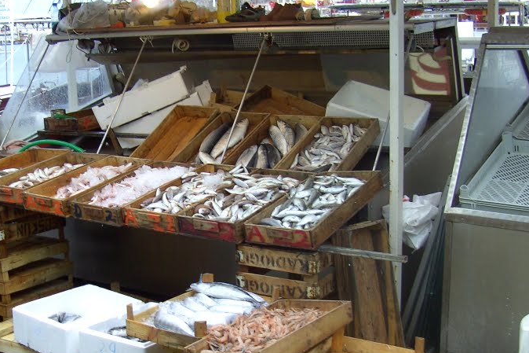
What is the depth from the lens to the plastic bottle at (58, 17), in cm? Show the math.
Edge pixels: (56, 3), (54, 34)
Actual span parallel to the image plane ≈ 35.2 cm
Span in pixels = √((56 - 54)² + (34 - 3)²) = 31 px
Focal length ≈ 750 px
Distance from the camera = focal length · actual span / span in pixels = 750 · 35.2 / 31 = 851.6 cm
